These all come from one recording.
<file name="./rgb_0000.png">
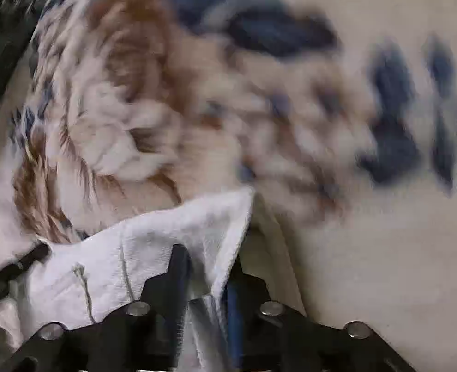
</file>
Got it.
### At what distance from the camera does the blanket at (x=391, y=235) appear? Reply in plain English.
Close to 11.1 cm.

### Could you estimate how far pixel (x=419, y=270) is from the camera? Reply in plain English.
Roughly 10.4 cm.

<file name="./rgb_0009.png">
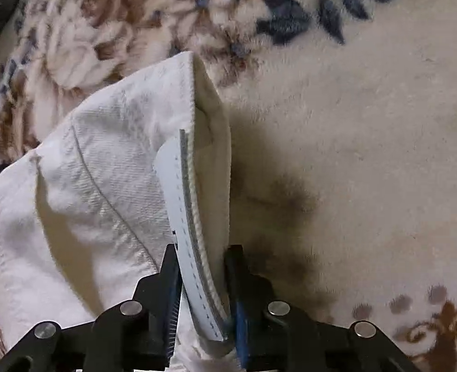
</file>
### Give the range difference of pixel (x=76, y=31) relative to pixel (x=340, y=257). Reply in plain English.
by 7.2 cm

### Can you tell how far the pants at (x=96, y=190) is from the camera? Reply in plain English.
Approximately 15.0 cm.

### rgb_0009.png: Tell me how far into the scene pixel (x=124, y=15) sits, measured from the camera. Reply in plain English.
18.8 cm or so.

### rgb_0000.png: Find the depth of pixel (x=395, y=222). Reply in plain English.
Pixel (x=395, y=222) sits about 11.0 cm away.

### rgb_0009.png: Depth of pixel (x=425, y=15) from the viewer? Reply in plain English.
Estimated at 10.5 cm.

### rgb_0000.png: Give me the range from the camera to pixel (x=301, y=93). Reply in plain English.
I'd say 12.7 cm.

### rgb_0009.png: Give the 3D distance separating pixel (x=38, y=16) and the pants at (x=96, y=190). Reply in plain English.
~28.2 cm

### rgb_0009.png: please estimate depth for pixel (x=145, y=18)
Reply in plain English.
18.1 cm, roughly.

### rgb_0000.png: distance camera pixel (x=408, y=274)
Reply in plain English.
About 10.7 cm from the camera.

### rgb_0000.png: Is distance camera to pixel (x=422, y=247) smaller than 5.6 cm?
no

